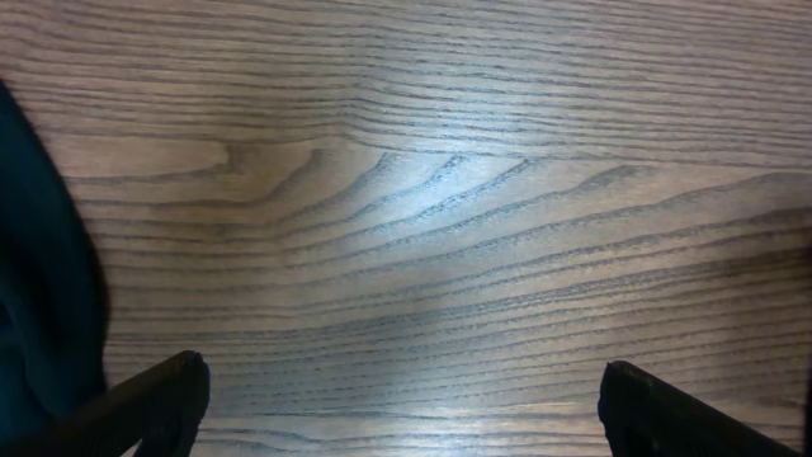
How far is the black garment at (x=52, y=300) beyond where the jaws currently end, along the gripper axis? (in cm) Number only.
5.4

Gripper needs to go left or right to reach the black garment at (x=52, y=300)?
left

